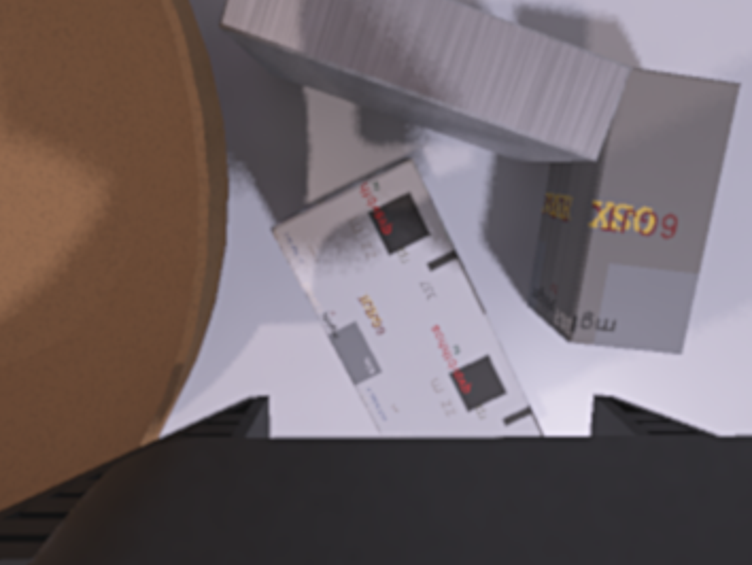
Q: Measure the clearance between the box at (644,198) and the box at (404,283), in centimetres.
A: 1.6
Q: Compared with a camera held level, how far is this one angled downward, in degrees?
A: 77
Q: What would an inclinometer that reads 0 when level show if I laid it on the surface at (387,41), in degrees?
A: 0
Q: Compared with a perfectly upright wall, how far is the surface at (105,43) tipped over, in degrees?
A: 54
